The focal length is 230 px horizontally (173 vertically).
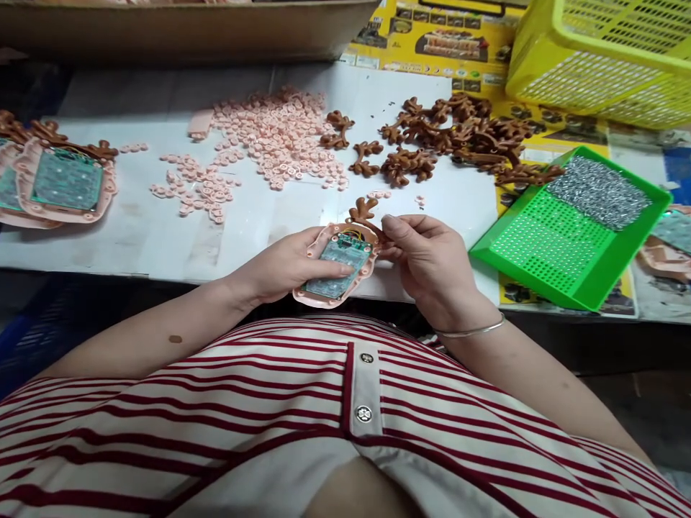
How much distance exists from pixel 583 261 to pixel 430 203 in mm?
224

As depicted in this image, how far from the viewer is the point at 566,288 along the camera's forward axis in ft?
1.096

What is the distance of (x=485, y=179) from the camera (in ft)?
1.161

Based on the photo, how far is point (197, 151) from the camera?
0.874ft

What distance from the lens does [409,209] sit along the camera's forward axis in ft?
1.026

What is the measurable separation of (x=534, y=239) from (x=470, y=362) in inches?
9.07

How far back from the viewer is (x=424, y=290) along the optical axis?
23.0 centimetres

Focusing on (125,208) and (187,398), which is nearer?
(187,398)

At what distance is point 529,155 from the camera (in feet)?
1.245

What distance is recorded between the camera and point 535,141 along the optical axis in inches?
15.32

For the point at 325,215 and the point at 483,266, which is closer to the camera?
the point at 325,215

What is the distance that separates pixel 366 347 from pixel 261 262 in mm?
134

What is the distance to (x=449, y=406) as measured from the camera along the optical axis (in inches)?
6.79

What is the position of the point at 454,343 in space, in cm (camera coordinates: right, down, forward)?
(9.9, 10.5, 23.3)

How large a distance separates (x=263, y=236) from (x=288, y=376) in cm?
19.1

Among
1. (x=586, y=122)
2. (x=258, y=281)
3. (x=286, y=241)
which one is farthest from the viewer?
(x=586, y=122)

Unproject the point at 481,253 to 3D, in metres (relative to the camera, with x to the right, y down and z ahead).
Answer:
(0.166, -0.010, 0.315)

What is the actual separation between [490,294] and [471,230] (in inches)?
4.33

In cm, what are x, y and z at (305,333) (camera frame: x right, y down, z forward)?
(-3.6, 8.5, 19.7)

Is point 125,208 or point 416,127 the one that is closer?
point 125,208

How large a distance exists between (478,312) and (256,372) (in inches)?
7.55

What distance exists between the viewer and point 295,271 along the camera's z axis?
0.612 ft

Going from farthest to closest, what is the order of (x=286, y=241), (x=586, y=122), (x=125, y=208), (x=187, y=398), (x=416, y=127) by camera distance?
(x=586, y=122)
(x=416, y=127)
(x=125, y=208)
(x=286, y=241)
(x=187, y=398)
